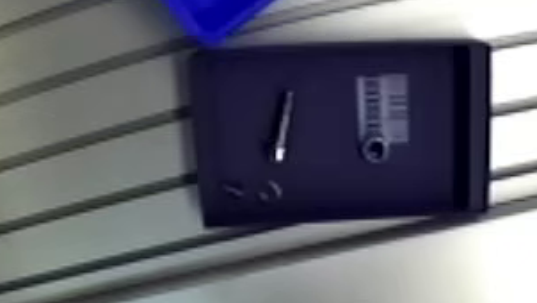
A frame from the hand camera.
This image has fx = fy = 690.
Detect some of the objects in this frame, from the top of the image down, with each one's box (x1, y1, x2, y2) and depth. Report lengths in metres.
1. black tray: [190, 41, 491, 226], 0.491 m
2. small metal screw: [270, 89, 293, 164], 0.482 m
3. metal ring: [361, 135, 389, 164], 0.493 m

